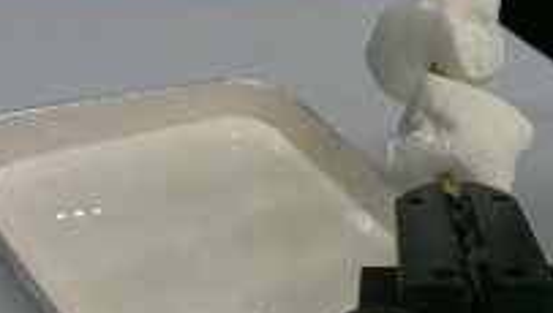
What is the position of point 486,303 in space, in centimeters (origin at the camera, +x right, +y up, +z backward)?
(2.7, -1.9, -7.3)

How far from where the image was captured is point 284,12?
16.65 inches

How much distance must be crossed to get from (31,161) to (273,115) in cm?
11.1

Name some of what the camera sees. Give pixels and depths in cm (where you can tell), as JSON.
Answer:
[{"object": "tray", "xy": [156, 227], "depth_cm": 23.7}, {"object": "lowest marshmallow", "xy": [459, 140]}]

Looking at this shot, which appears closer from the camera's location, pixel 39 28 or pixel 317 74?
pixel 39 28

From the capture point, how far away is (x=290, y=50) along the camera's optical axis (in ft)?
1.252

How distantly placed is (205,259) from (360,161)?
89mm

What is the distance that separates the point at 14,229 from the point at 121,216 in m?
0.035

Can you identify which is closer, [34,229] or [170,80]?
[34,229]

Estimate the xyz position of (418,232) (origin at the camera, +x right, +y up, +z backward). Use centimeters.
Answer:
(2.2, -1.2, -8.8)

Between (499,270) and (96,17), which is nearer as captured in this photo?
(499,270)

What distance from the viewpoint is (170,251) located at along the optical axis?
0.751ft

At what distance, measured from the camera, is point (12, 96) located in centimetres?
28.1

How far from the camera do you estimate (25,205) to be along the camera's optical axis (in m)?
0.231

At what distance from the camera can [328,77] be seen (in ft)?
1.208

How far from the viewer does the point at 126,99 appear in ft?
0.880

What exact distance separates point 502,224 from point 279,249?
162 millimetres

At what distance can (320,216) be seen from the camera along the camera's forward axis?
0.865ft
